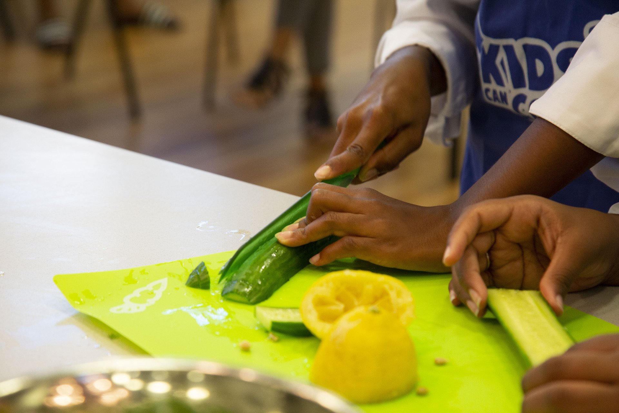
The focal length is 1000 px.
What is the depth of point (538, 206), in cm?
62.8
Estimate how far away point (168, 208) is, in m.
0.789
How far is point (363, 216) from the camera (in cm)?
68.4
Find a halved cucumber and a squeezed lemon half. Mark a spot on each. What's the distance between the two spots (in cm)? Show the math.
Halved cucumber: pixel (530, 323), depth: about 59.2 cm
Squeezed lemon half: pixel (354, 297), depth: about 60.7 cm
Gap across the image: about 10.5 cm
Depth gap = 60.7 - 59.2 = 1.5 cm
Distance = sqrt(gap across the image^2 + depth gap^2) = sqrt(10.5^2 + 1.5^2) = 10.6 cm
